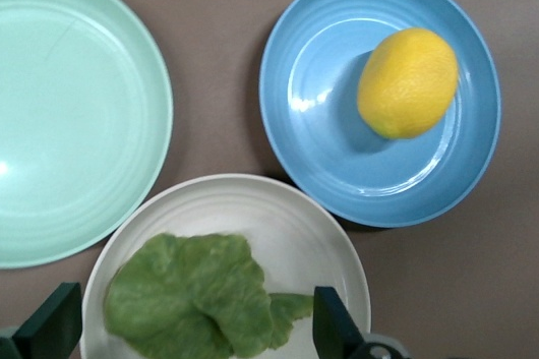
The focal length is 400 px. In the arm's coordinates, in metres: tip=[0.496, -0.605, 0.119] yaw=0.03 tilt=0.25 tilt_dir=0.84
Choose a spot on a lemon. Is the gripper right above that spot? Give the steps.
Lemon: at (410, 74)
Where the gripper would land: (181, 262)
Error right in the picture ≈ 0.147 m
Error up in the picture ≈ 0.122 m
Picture right, in the arm's axes = (cos(yaw), sin(yaw)) = (cos(0.03), sin(0.03)) = (1.000, 0.030)
Picture up, in the arm's axes = (-sin(yaw), cos(yaw)) = (-0.030, 1.000)
Move = error right × picture right + error up × picture up = 0.147 × (1.000, 0.030) + 0.122 × (-0.030, 1.000) = (0.143, 0.126) m
Goal = tip + move = (0.496, -0.605) + (0.143, 0.126) = (0.639, -0.479) m
Distance to move = √(0.143² + 0.126²) = 0.191 m
Lined up (within 0.02 m)? 0.191 ≥ 0.02, so no
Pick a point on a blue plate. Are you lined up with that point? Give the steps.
Blue plate: at (374, 181)
Where the gripper would land: (181, 262)
Error right in the picture ≈ 0.150 m
Error up in the picture ≈ 0.054 m
Picture right, in the arm's axes = (cos(yaw), sin(yaw)) = (cos(0.03), sin(0.03)) = (1.000, 0.030)
Picture up, in the arm's axes = (-sin(yaw), cos(yaw)) = (-0.030, 1.000)
Move = error right × picture right + error up × picture up = 0.150 × (1.000, 0.030) + 0.054 × (-0.030, 1.000) = (0.148, 0.058) m
Goal = tip + move = (0.496, -0.605) + (0.148, 0.058) = (0.644, -0.547) m
Distance to move = √(0.148² + 0.058²) = 0.159 m
Lined up (within 0.02 m)? 0.159 ≥ 0.02, so no
